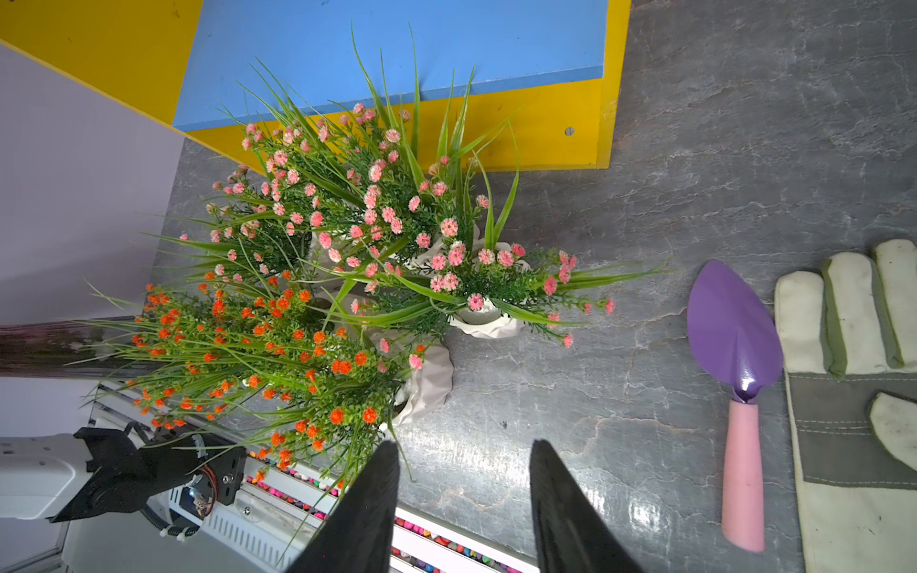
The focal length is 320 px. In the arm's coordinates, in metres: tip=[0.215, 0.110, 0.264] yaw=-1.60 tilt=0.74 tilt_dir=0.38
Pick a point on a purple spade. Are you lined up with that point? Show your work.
Purple spade: pixel (733, 339)
Where the gripper would land if lowered vertically: (548, 381)
Offset right in the image: about 0.150 m
Offset up in the image: about 0.038 m
Image right, in the arm's axes = (cos(yaw), sin(yaw)) = (cos(-1.60), sin(-1.60)) = (-0.029, -1.000)
Image up, in the arm's axes = (-sin(yaw), cos(yaw)) = (1.000, -0.029)
Move = offset right * image right + offset up * image up = 0.150 * (-0.029, -1.000) + 0.038 * (1.000, -0.029) = (0.034, -0.151) m
Goal = tip + move = (0.215, 0.110) + (0.034, -0.151) = (0.249, -0.041) m
Length of the move = sqrt(0.034^2 + (-0.151)^2) = 0.155 m
Lined up (within 0.02 m)? 0.155 >= 0.02, so no
